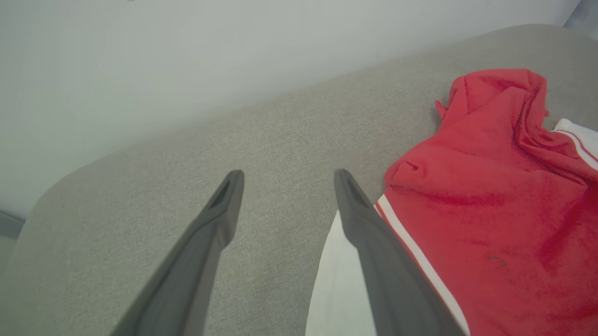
Prompt: what's the real distance pixel (444, 79) to pixel (433, 200)
Response: 0.256 metres

Prompt: Pixel (337, 127) and pixel (433, 200): which is further from the camera?
Response: pixel (337, 127)

Prompt: Camera-to-pixel (68, 292) range?
Response: 0.244 metres

Prompt: How far from the camera would you say pixel (542, 241) is?
Response: 0.204 metres

Prompt: Out of pixel (350, 256) and pixel (444, 79), which is closer in?
Response: pixel (350, 256)

Prompt: From this vantage point, how far off is pixel (138, 147)?
Response: 0.391 metres

